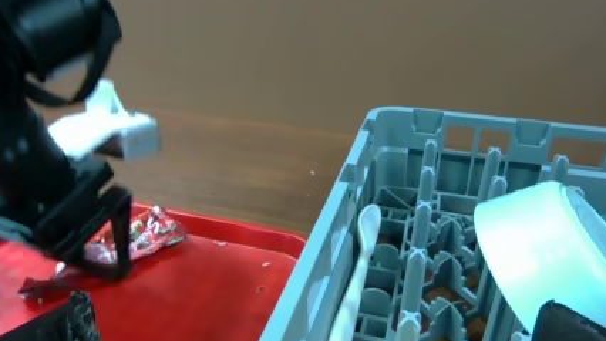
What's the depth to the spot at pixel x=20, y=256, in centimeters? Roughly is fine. Maybe 40 cm.
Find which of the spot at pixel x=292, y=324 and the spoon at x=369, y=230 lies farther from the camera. It would be the spoon at x=369, y=230.
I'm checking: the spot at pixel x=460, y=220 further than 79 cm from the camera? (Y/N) N
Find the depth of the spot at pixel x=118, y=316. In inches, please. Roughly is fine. The depth is 14 in.
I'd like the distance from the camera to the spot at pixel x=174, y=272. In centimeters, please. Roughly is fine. The depth is 39 cm.
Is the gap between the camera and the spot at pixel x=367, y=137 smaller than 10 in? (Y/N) N
